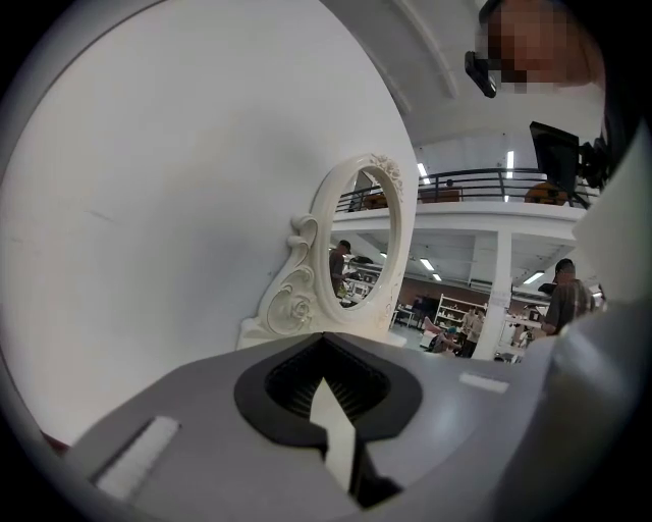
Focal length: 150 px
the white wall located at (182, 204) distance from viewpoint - 23.3cm
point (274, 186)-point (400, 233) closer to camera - point (274, 186)
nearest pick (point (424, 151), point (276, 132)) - point (276, 132)
